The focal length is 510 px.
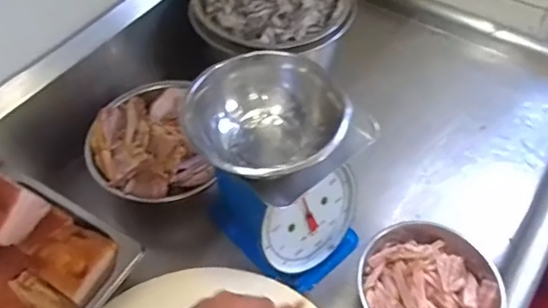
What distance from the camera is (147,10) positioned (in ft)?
3.031

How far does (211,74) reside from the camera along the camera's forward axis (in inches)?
20.13

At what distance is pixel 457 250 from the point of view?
66.7 cm

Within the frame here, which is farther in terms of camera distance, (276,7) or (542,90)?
(542,90)

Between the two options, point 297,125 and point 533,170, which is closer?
point 297,125

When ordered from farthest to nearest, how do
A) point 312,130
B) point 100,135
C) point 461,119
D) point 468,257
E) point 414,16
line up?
1. point 414,16
2. point 461,119
3. point 100,135
4. point 468,257
5. point 312,130

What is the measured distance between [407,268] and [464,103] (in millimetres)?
376

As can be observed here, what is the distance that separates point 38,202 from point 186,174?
0.209 meters

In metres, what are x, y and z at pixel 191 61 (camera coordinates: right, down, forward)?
(-0.160, -0.180, 0.978)

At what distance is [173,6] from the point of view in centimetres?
93.6

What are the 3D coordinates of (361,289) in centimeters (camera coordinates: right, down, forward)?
(10.9, 16.7, 62.7)

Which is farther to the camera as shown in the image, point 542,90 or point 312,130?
point 542,90

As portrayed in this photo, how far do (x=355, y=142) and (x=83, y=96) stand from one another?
51.2 centimetres

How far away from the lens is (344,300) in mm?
679

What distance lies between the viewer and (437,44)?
0.972m

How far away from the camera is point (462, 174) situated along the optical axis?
2.680 ft

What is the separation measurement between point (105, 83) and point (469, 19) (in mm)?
705

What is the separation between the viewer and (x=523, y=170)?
0.803m

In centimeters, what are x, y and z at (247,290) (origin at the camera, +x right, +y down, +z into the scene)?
(-3.2, 16.5, 60.8)

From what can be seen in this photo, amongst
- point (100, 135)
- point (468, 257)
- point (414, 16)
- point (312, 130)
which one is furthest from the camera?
point (414, 16)

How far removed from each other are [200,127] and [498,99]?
2.019 feet

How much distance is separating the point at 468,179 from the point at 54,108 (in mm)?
676

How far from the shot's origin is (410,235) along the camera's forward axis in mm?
703
